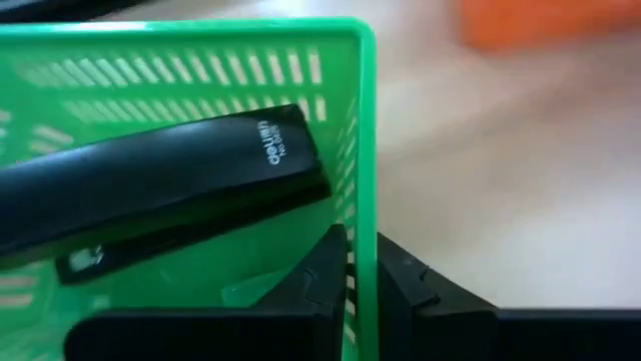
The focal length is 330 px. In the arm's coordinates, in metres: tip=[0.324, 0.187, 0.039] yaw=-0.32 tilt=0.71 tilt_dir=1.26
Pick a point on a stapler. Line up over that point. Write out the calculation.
Stapler: at (160, 186)
Spot straight below the gripper: (353, 240)
Offset right in the picture ≈ -0.060 m
Offset up in the picture ≈ 0.014 m
Picture right, in the arm's axes = (cos(yaw), sin(yaw)) = (cos(-0.32), sin(-0.32)) = (0.949, -0.315)
Picture up, in the arm's axes = (-sin(yaw), cos(yaw)) = (0.315, 0.949)
Move = offset right × picture right + offset up × picture up = -0.060 × (0.949, -0.315) + 0.014 × (0.315, 0.949) = (-0.053, 0.032) m
Target = tip + move = (0.324, 0.187) + (-0.053, 0.032) = (0.271, 0.219) m
Length of the move = √((-0.053)² + 0.032²) = 0.062 m
Lined up already (within 0.02 m)? 0.062 ≥ 0.02, so no
